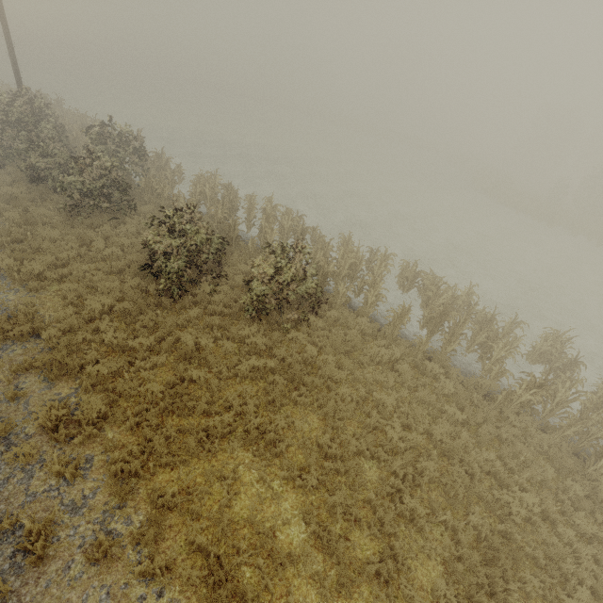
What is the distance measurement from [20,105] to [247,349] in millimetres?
16978

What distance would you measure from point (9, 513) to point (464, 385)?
1169cm

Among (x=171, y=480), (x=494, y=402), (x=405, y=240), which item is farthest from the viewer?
(x=405, y=240)

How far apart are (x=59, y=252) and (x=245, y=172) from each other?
56.5ft

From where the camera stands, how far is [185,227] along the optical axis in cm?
945

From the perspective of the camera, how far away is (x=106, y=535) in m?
5.30

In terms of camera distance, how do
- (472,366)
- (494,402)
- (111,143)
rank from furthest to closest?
1. (111,143)
2. (472,366)
3. (494,402)

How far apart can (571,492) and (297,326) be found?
859cm

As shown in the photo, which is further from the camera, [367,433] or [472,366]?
[472,366]

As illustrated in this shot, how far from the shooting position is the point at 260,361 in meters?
8.61

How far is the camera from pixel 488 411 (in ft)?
29.3

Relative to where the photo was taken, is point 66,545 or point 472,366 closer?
point 66,545

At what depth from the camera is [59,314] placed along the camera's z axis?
855 cm

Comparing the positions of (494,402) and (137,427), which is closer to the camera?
(137,427)

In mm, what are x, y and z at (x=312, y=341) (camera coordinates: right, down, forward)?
(368, 1360, 10242)

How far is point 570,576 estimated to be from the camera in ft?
20.3

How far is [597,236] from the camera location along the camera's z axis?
30.8 m

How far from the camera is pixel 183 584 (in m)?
5.05
